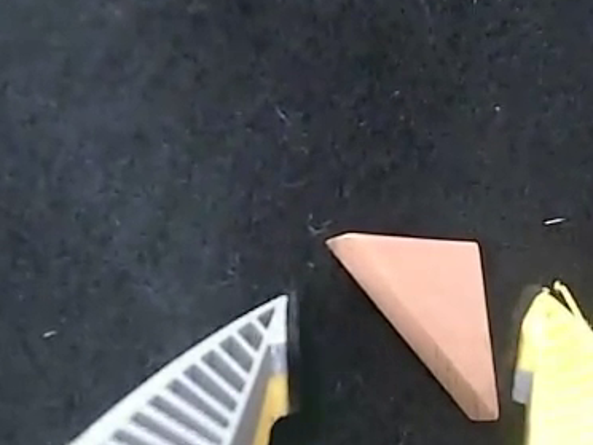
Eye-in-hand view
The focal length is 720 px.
Estimate, in the real 3D scene, the distance from the salmon triangle at pixel (421, 316) to the surface at (314, 155).
1. 4.4 cm
2. 7.7 cm
Answer: 1
Can you tell how far the salmon triangle at pixel (421, 316) is from the camera?
1. 15.9 cm
2. 66.4 cm
3. 135.5 cm
4. 32.5 cm
Answer: 1
Say how far the surface at (45, 193) is from the surface at (314, 166).
1. 9.8 cm
2. 15.5 cm
3. 6.2 cm
Answer: 3
What's the camera's distance to the surface at (45, 193)?
1. 16.9 cm
2. 7.8 cm
3. 3.6 cm
Answer: 1
Distance of the surface at (314, 166) from the lens?
1. 4.3 cm
2. 6.7 cm
3. 10.5 cm
4. 16.5 cm
Answer: 4
